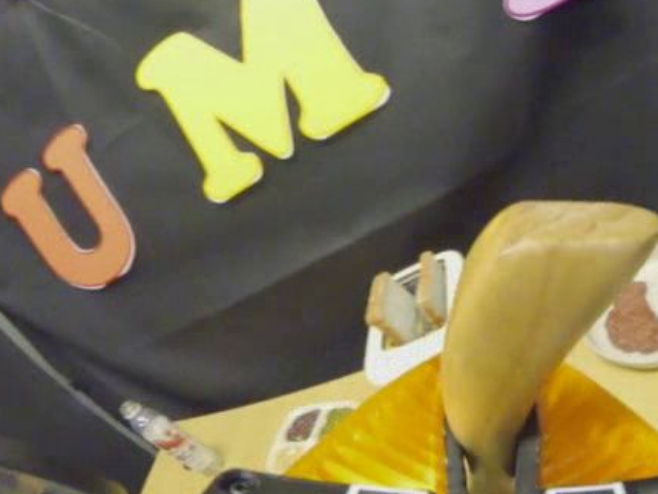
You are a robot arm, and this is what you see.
farther from camera (the wooden spoon at pixel (534, 302) vs pixel (620, 138)) ... pixel (620, 138)
farther from camera (pixel (344, 324) vs pixel (602, 359)) ... pixel (344, 324)
farther from camera (pixel (618, 465) vs pixel (82, 184)) ... pixel (82, 184)
farther from camera (pixel (224, 482) vs pixel (401, 283)) ... pixel (401, 283)
